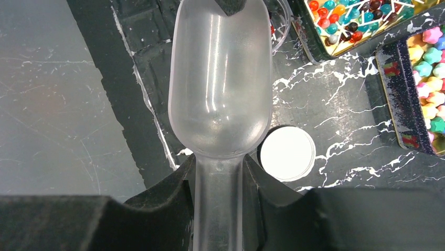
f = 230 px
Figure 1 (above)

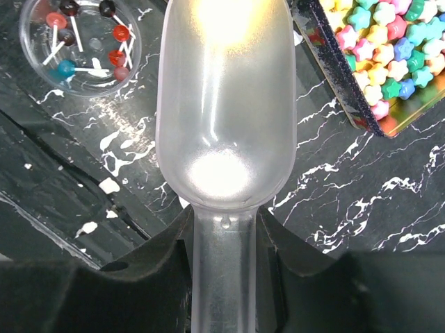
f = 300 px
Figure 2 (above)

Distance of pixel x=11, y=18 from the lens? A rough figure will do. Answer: 10 inches
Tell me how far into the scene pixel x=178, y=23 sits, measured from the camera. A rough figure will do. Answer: 5 inches
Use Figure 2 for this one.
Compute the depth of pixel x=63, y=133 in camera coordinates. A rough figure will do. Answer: 12 inches
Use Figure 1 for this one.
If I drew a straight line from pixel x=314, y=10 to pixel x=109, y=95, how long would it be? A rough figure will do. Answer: 13 inches
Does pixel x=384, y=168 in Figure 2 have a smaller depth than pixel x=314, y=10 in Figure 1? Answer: no
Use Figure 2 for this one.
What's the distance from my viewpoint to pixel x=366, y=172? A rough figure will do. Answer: 16 inches
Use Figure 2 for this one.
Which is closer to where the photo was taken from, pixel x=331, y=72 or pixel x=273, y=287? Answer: pixel x=273, y=287
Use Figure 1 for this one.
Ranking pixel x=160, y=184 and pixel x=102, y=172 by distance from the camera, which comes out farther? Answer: pixel x=102, y=172
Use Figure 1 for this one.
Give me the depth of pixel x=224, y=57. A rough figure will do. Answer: 5 inches
